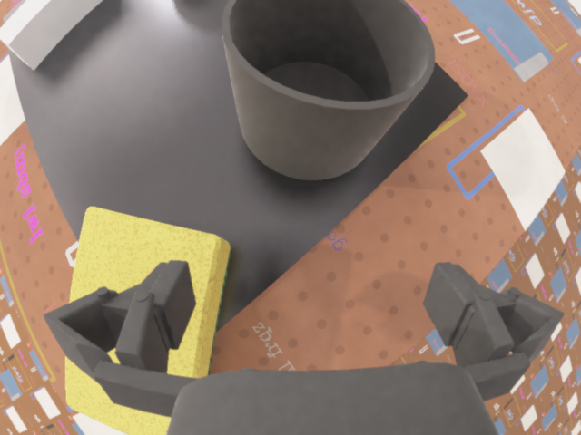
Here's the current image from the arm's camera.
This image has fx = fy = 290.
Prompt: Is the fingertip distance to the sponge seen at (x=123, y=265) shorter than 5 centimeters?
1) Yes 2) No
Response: 2) No

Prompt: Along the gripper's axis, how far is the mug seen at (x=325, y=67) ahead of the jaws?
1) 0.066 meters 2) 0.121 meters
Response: 2) 0.121 meters

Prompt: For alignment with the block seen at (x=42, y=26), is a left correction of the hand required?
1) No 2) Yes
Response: 2) Yes

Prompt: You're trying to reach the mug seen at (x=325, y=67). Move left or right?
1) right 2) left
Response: 1) right

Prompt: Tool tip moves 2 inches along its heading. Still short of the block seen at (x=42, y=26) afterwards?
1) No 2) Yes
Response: 2) Yes

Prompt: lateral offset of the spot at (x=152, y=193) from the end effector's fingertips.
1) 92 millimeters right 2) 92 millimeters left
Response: 2) 92 millimeters left

